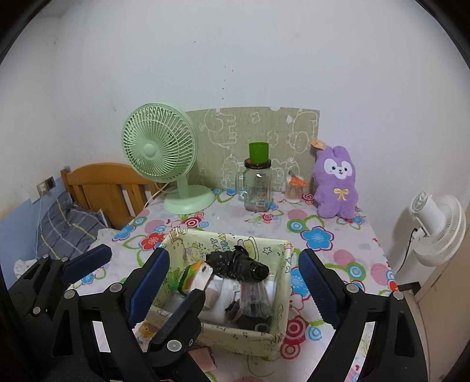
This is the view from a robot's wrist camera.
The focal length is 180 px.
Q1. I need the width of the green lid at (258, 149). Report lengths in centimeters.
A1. Roughly 4.8 centimeters

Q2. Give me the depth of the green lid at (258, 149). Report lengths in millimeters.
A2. Roughly 436 millimeters

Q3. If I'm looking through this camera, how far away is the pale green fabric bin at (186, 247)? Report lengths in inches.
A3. Roughly 12.1 inches

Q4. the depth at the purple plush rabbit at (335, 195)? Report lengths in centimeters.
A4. Roughly 43.2 centimeters

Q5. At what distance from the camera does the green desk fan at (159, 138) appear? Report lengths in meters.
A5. Roughly 0.370 meters

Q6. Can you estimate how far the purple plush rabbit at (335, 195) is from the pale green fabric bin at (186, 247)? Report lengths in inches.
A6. Roughly 15.3 inches

